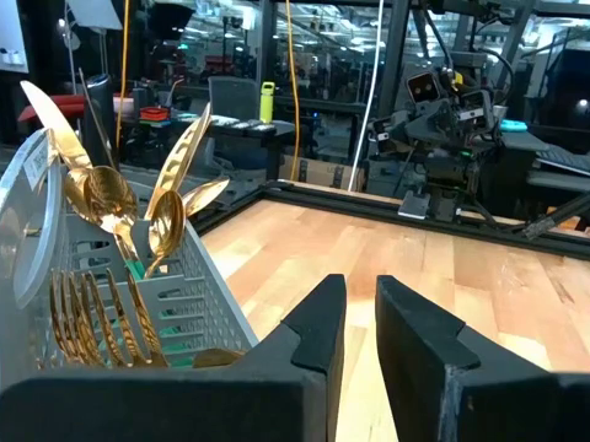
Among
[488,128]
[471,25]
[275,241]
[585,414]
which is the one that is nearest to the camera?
[585,414]

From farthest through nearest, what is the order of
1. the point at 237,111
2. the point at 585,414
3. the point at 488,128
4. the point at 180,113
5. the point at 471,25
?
the point at 237,111 → the point at 180,113 → the point at 471,25 → the point at 488,128 → the point at 585,414

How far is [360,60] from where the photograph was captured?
3445mm

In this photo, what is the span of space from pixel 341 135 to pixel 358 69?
595 mm

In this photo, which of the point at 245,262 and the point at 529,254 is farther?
the point at 529,254

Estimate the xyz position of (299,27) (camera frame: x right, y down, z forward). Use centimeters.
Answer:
(4.1, -169.1, 348.1)

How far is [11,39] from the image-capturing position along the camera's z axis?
3422 millimetres

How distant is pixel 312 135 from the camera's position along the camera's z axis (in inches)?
145.92

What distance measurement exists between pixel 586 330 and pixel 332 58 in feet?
11.16

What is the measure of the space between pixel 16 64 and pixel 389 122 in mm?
3999

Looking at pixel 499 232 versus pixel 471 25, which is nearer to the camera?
pixel 499 232

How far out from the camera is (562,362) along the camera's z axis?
1.301 ft

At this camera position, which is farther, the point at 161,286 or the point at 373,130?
the point at 373,130

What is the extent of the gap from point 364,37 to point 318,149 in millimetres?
1039

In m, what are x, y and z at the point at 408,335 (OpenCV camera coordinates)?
(0.021, 0.021, 0.073)

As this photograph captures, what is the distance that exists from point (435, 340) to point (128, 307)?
220 millimetres

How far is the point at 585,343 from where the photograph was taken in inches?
17.05

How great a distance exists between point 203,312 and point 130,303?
4.6 cm

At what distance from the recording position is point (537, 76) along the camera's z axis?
288.5 cm

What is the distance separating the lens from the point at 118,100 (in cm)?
229.9

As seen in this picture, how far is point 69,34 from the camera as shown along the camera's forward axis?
11.650ft

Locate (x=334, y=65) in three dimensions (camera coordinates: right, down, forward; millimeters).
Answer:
(354, -1367, 3493)

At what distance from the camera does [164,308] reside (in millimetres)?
261
